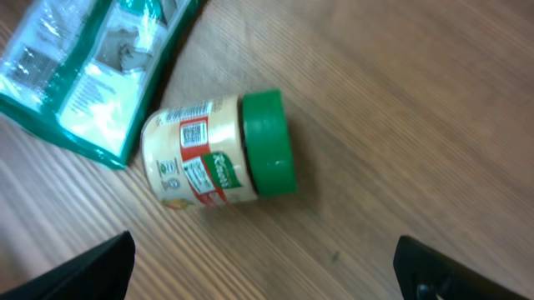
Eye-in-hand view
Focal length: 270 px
(1) Coming at the jar from the side opposite the mint-green sachet seen at (x=88, y=51): is that the left or right in the camera image? Answer in JSON.
Solution: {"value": "right"}
(2) Would the lens need a longer focus distance for the mint-green sachet seen at (x=88, y=51) than for the jar? Answer in JSON.
Solution: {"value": "yes"}
(3) Moving straight at a fixed speed, which of the mint-green sachet seen at (x=88, y=51) or the jar would take the camera fewer seconds to touch? Answer in JSON.
Solution: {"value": "the jar"}
(4) If a cursor that belongs on the jar sat on the mint-green sachet seen at (x=88, y=51) instead, which way would it be off, right or left? Answer in JSON.
Solution: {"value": "left"}
